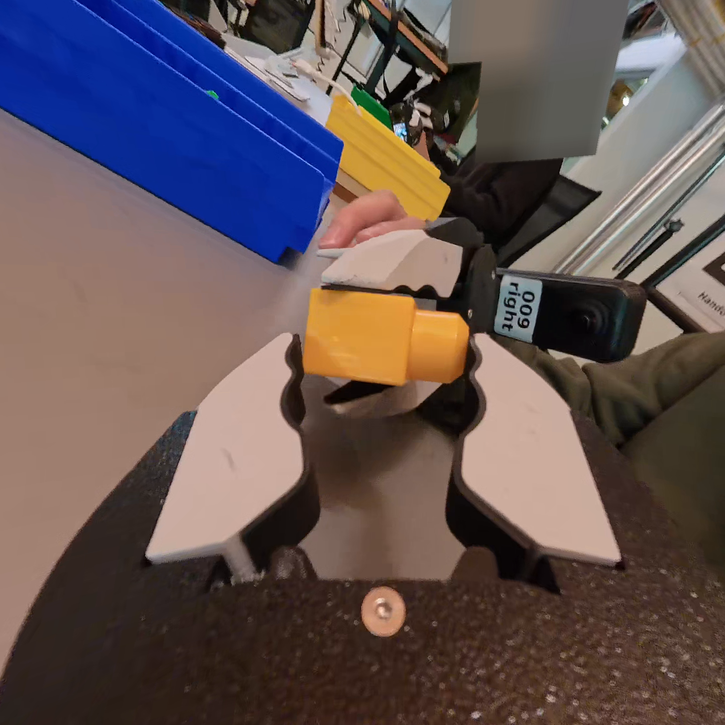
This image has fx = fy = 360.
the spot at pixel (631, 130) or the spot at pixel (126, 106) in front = spot at pixel (126, 106)
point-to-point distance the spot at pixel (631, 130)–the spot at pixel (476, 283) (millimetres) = 4391
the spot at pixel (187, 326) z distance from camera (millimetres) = 250
